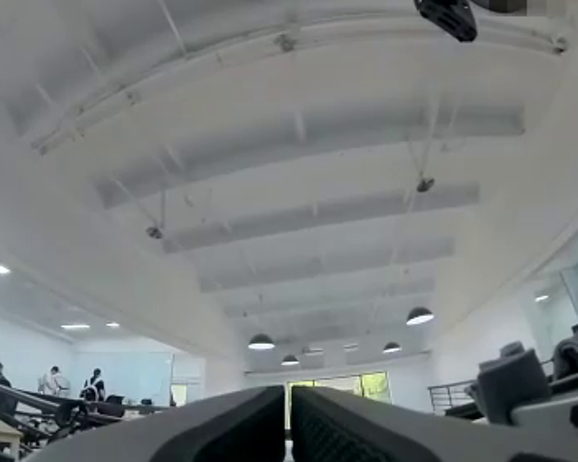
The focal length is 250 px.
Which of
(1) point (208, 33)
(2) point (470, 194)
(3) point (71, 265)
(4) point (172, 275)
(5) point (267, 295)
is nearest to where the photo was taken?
(1) point (208, 33)

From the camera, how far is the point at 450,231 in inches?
168.89

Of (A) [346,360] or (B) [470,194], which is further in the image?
(A) [346,360]

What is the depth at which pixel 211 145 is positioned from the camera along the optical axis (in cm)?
267.3

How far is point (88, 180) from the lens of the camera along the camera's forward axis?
8.882 ft

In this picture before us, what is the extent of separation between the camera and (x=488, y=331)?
14.506 ft

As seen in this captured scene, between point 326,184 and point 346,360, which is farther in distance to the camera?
point 346,360

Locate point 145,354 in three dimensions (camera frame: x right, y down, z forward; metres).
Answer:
(-3.567, 3.008, 5.142)

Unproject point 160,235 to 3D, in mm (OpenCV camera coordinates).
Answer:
(-1434, 35, 2584)

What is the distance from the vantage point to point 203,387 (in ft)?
15.833

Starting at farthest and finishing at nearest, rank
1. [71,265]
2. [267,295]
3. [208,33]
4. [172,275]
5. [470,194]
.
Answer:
[267,295]
[172,275]
[470,194]
[71,265]
[208,33]

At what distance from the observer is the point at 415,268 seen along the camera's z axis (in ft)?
16.727

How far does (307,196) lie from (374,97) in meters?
1.588

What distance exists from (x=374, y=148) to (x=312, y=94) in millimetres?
943

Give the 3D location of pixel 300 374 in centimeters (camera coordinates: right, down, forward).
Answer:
(35.2, 409.7, 639.0)

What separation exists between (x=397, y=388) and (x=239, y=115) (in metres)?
7.457

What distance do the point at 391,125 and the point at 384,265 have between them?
299.5 centimetres

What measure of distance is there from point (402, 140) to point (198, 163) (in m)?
2.369

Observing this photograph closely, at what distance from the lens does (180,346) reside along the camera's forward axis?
429.9 centimetres

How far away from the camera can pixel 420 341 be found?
257.59 inches

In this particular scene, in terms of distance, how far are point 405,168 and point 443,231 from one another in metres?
1.941

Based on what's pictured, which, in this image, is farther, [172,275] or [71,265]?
[172,275]

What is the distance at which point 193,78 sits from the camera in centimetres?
189.1
